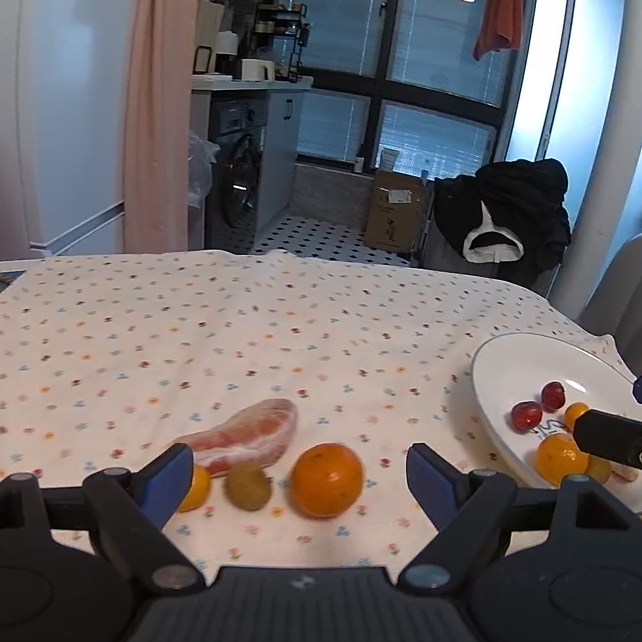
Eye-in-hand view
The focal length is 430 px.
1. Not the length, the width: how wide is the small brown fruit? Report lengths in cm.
2.8 centimetres.
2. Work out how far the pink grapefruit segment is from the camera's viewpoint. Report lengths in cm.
25.3 centimetres.
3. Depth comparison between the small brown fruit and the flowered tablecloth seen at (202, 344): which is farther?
The flowered tablecloth.
